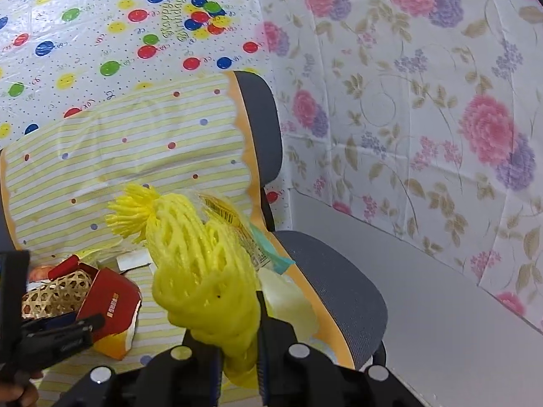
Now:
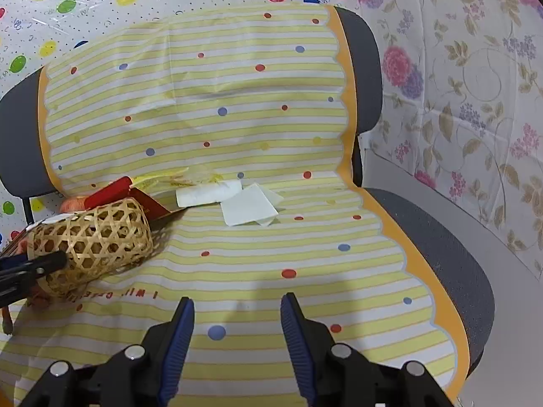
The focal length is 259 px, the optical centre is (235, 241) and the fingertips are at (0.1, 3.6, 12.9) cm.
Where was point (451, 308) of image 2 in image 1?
[332, 326]
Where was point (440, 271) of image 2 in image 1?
[325, 296]
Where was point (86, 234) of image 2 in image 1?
[52, 299]
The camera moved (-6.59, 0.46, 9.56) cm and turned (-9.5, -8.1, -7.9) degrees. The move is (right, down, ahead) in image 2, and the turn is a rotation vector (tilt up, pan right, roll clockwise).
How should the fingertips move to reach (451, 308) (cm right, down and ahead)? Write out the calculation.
In image 1: (332, 326)
Lens distortion: too large to triangulate
Estimated depth: about 17.3 cm
Right of the camera: about 20.2 cm
Down from the camera: about 6.4 cm
From the fingertips = (right, down, depth) - fingertips = (20.2, 6.4, 17.3) - (0.1, 3.6, 12.9) = (20.1, 2.8, 4.4) cm
Would the fingertips close on that exact spot? no
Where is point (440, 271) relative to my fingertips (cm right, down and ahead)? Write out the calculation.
In image 1: (325, 296)
Lens distortion: too large to triangulate
Estimated depth: about 21.0 cm
Right of the camera: about 21.8 cm
Down from the camera: about 3.2 cm
From the fingertips = (right, down, depth) - fingertips = (21.8, 3.2, 21.0) - (0.1, 3.6, 12.9) = (21.7, -0.4, 8.1) cm
Would the fingertips close on that exact spot? no
